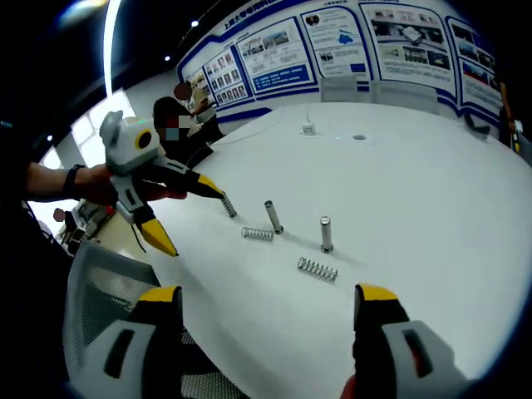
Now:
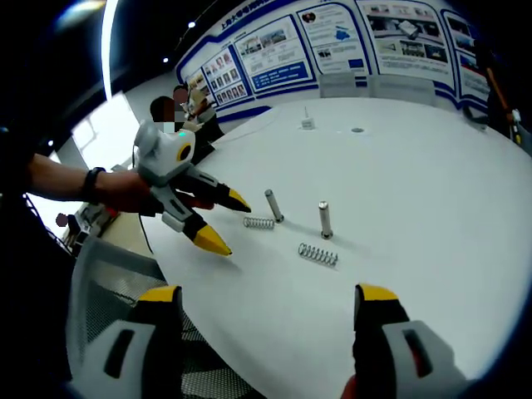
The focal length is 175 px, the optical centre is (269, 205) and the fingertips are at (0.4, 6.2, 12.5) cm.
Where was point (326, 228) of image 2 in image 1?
[326, 242]
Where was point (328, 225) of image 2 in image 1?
[329, 240]
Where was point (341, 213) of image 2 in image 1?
[341, 225]
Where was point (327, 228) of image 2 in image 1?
[328, 242]
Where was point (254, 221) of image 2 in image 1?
[253, 232]
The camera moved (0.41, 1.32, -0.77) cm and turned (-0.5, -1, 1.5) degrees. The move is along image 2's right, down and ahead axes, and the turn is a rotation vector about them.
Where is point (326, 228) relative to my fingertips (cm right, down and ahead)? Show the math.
Same point in image 1: (326, 242)
Lens distortion: too large to triangulate
Estimated depth ≈ 21.5 cm
Right of the camera ≈ 7.3 cm
Down from the camera ≈ 2.9 cm
From the fingertips = (right, down, depth) - fingertips = (7.3, 2.9, 21.5) - (0.4, 6.2, 12.5) = (6.9, -3.3, 9.0) cm
Between the fingers? no
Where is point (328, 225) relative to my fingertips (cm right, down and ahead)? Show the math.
Same point in image 1: (329, 240)
Lens distortion: too large to triangulate
Estimated depth ≈ 21.2 cm
Right of the camera ≈ 7.6 cm
Down from the camera ≈ 2.5 cm
From the fingertips = (right, down, depth) - fingertips = (7.6, 2.5, 21.2) - (0.4, 6.2, 12.5) = (7.2, -3.7, 8.7) cm
Between the fingers? no
